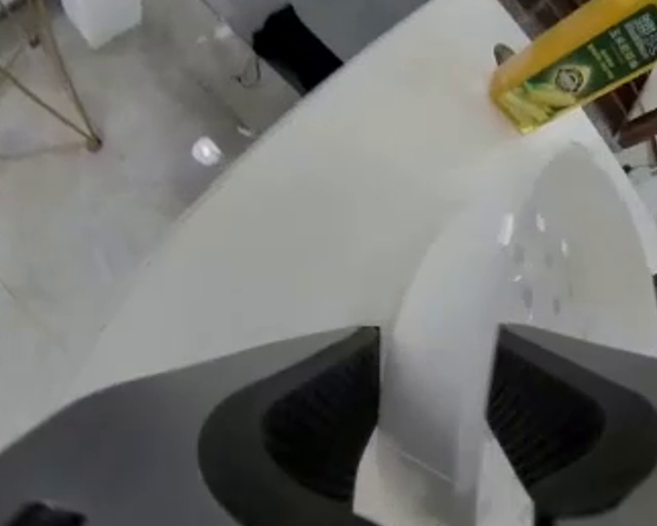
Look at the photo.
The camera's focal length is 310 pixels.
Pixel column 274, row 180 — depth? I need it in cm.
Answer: about 11.3 cm
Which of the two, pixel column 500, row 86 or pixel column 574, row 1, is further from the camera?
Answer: pixel column 574, row 1
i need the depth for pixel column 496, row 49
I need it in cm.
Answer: about 18.0 cm
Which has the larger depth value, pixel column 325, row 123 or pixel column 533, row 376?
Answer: pixel column 325, row 123
